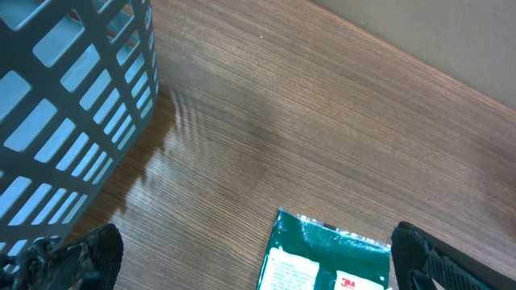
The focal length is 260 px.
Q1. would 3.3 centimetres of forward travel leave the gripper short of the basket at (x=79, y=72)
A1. Yes.

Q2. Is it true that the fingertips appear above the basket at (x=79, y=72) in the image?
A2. No.

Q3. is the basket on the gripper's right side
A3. No.

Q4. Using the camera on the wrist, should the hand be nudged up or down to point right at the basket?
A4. Up.

